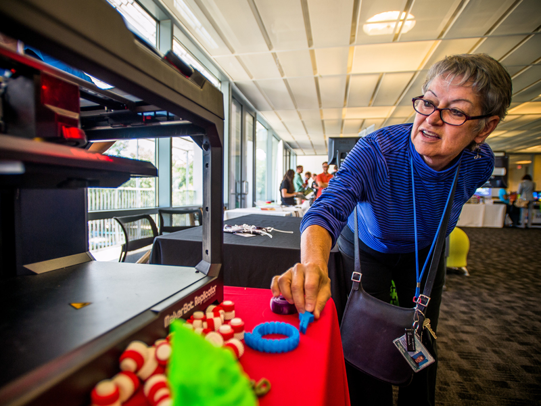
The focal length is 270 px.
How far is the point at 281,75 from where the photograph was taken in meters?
4.75

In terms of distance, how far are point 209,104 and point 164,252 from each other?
1.28m

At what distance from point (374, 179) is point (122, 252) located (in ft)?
6.63

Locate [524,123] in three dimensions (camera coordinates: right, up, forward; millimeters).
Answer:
(7017, 2196, 7398)

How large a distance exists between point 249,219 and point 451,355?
5.81 ft

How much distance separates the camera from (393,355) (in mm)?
852

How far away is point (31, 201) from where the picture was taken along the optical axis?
629 millimetres

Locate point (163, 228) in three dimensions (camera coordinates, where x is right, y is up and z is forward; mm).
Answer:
(-1069, -255, 2688)

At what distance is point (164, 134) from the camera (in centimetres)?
64

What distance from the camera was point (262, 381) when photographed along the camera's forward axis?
1.11ft

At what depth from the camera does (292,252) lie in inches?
54.9

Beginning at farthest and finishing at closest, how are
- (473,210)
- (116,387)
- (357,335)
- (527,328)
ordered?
(473,210), (527,328), (357,335), (116,387)

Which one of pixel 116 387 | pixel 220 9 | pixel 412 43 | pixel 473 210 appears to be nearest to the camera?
pixel 116 387

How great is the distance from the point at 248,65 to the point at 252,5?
1465 millimetres

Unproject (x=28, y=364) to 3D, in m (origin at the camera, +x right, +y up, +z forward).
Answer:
(-0.25, -0.16, 0.27)

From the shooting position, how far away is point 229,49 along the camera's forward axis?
12.8 feet

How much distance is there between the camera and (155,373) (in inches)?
14.3

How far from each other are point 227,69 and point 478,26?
3512 millimetres

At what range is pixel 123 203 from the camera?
3.24 m

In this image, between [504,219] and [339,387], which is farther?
[504,219]

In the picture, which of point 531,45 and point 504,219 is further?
point 504,219

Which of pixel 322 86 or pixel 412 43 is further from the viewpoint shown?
pixel 322 86

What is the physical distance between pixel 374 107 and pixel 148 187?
534 cm
